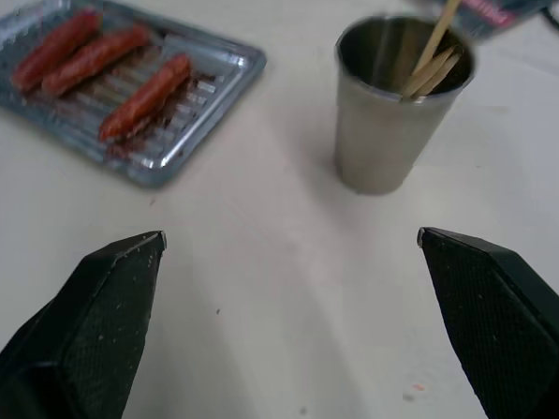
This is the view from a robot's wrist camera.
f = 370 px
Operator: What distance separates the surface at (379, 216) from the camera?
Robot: About 24.3 cm
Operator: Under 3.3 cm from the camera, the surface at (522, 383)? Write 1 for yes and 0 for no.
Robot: 0
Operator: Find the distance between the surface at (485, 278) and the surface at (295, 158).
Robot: About 20.7 cm
